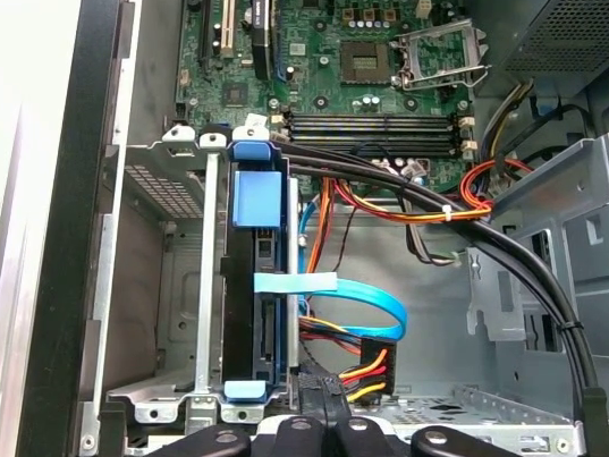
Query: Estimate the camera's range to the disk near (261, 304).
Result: 7.7 inches
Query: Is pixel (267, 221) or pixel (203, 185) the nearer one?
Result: pixel (267, 221)
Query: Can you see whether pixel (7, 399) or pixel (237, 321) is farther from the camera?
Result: pixel (7, 399)
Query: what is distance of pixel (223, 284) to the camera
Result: 7.8 inches
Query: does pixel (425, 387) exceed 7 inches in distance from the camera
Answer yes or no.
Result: yes
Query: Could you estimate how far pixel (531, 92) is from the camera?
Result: 14.9 inches
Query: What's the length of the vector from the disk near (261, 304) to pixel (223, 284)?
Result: 0.8 inches
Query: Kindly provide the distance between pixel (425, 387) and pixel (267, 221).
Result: 8.3 inches
